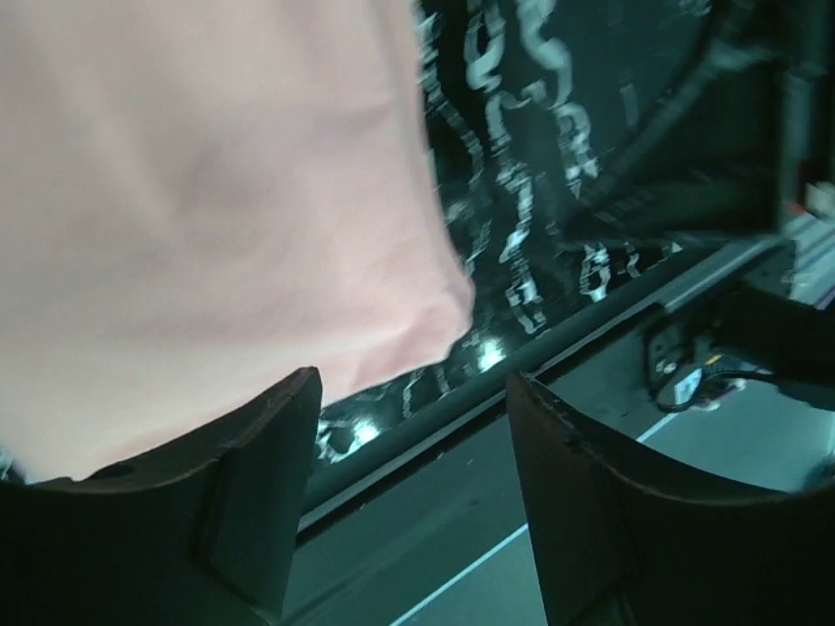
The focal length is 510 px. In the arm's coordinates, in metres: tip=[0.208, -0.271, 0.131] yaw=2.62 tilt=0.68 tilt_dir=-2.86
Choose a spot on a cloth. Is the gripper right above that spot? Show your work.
Cloth: pixel (222, 221)
Spot straight below the gripper: (312, 289)
Error right in the image ≈ -0.034 m
Error up in the image ≈ 0.033 m
Image right, in the arm's axes = (cos(yaw), sin(yaw)) = (cos(2.62), sin(2.62)) = (-0.867, 0.498)
Image up, in the arm's axes = (-sin(yaw), cos(yaw)) = (-0.498, -0.867)
Move = error right * image right + error up * image up = -0.034 * (-0.867, 0.498) + 0.033 * (-0.498, -0.867) = (0.013, -0.046) m
New position = tip + move = (0.208, -0.271) + (0.013, -0.046) = (0.221, -0.317) m
Length of the move = sqrt(0.013^2 + (-0.046)^2) = 0.048 m
Lined up (within 0.02 m)? 0.048 >= 0.02, so no
